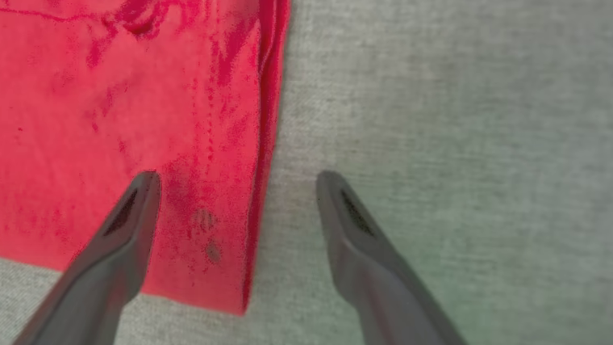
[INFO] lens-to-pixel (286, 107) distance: 10.9 cm
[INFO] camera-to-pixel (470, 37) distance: 10.6 cm
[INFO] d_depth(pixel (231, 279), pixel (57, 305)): 5.1 cm
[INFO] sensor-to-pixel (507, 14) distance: 10.6 cm
